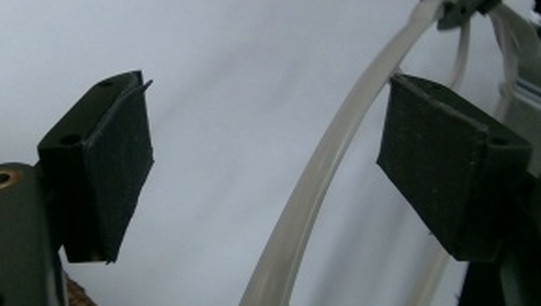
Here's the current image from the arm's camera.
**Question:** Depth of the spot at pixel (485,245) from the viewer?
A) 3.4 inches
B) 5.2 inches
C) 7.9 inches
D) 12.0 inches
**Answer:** A) 3.4 inches

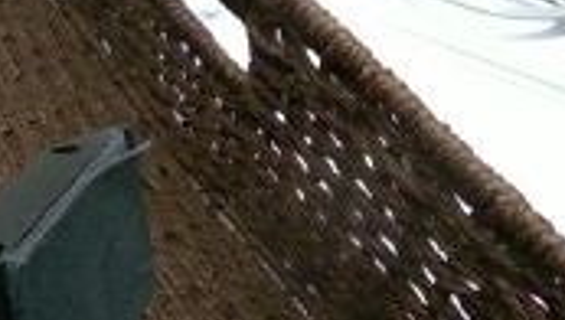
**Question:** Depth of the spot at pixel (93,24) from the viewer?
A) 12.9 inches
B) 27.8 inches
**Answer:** A) 12.9 inches

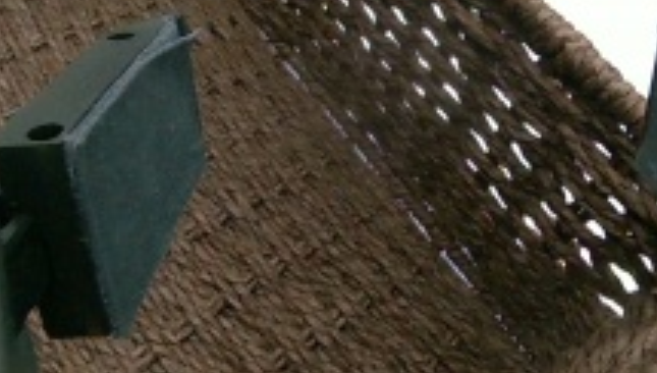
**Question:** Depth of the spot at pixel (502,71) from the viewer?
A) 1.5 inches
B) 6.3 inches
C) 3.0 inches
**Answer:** B) 6.3 inches

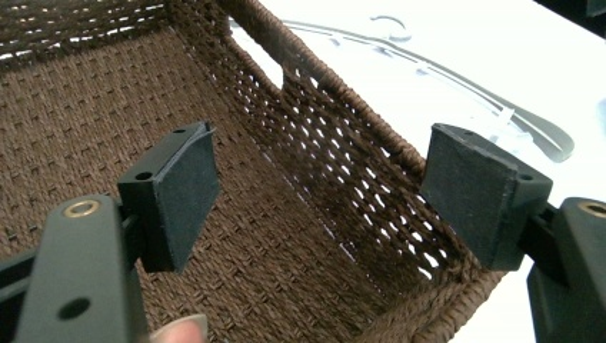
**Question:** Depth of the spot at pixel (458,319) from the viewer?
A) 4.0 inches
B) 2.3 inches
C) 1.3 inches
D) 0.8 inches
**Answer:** A) 4.0 inches

